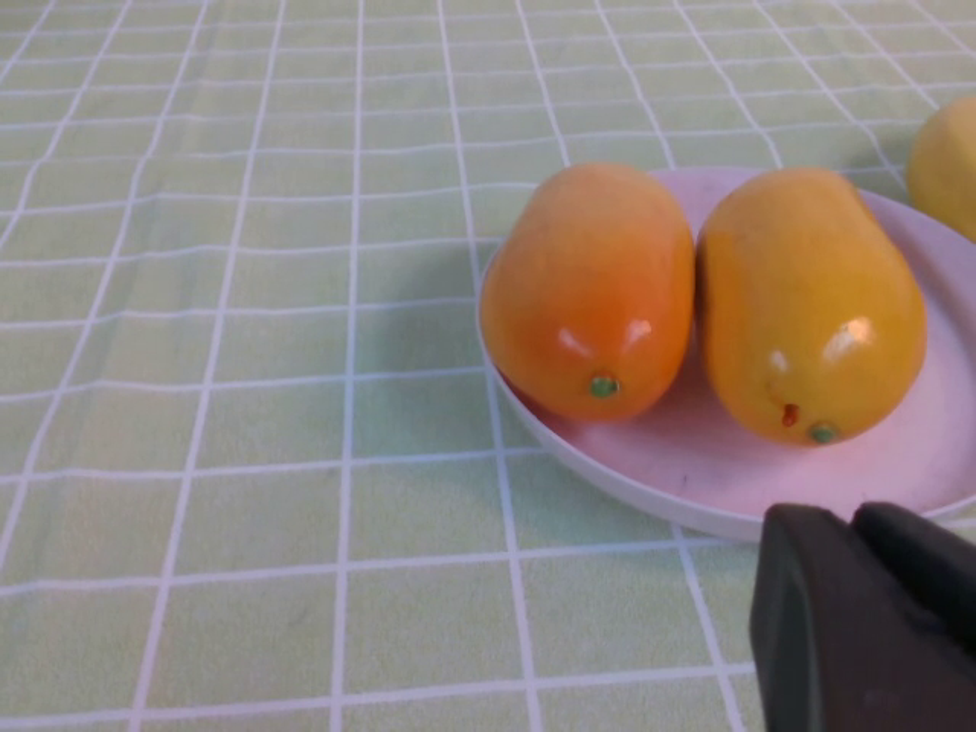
1. In the real world, how wide is the deep orange fruit @ [593, 292]? A rough figure will do.
A grasp on the deep orange fruit @ [593, 292] requires a jaw opening of about 0.07 meters.
2. Camera distance of the deep orange fruit @ [593, 292]? A rough figure will do.
The camera depth at the deep orange fruit @ [593, 292] is 0.26 meters.
3. What's the distance from my viewpoint to the yellow-orange fruit @ [809, 305]? A rough figure will do.
The yellow-orange fruit @ [809, 305] appears at a camera distance of 0.25 meters.
